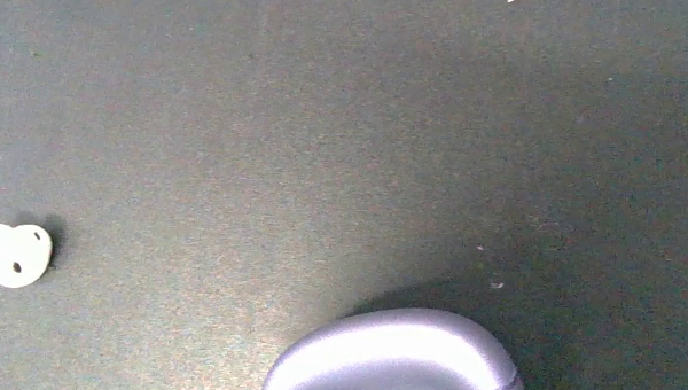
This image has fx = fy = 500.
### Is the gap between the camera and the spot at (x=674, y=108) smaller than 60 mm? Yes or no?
No.

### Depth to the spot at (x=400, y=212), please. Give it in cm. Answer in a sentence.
The spot at (x=400, y=212) is at a depth of 13.4 cm.

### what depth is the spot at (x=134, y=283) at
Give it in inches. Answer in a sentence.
From where the picture was taken, the spot at (x=134, y=283) is about 6.6 in away.

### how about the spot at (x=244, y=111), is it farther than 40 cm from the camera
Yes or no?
No.

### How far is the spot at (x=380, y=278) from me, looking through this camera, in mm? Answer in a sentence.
The spot at (x=380, y=278) has a depth from the camera of 135 mm.

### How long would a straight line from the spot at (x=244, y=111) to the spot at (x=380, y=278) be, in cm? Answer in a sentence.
As the crow flies, the spot at (x=244, y=111) to the spot at (x=380, y=278) is 6.6 cm.

